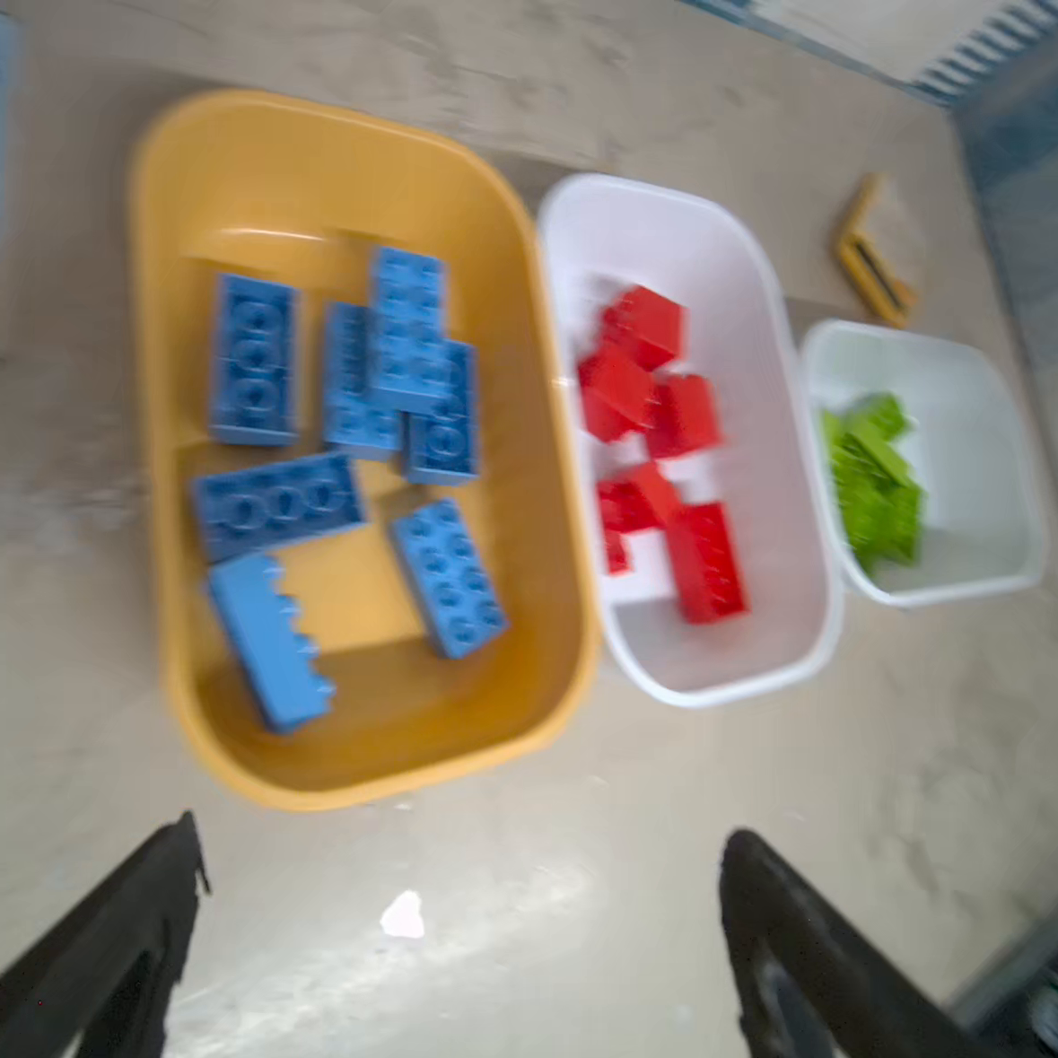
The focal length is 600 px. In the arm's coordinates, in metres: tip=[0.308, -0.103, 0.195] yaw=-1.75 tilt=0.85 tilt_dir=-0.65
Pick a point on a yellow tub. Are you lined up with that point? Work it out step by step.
Yellow tub: at (376, 783)
Spot straight below the gripper: (294, 784)
Gap right in the picture ≈ 0.027 m
Gap up in the picture ≈ -0.002 m
Picture right, in the arm's axes = (cos(yaw), sin(yaw)) = (cos(-1.75), sin(-1.75)) = (-0.178, -0.984)
Picture up, in the arm's axes = (-sin(yaw), cos(yaw)) = (0.984, -0.178)
Move = gap right × picture right + gap up × picture up = 0.027 × (-0.178, -0.984) + (-0.002) × (0.984, -0.178) = (-0.007, -0.026) m
New position = tip + move = (0.308, -0.103) + (-0.007, -0.026) = (0.301, -0.129) m
Length of the move = √((-0.007)² + (-0.026)²) = 0.027 m
Lined up (within 0.02 m)? 0.027 ≥ 0.02, so no
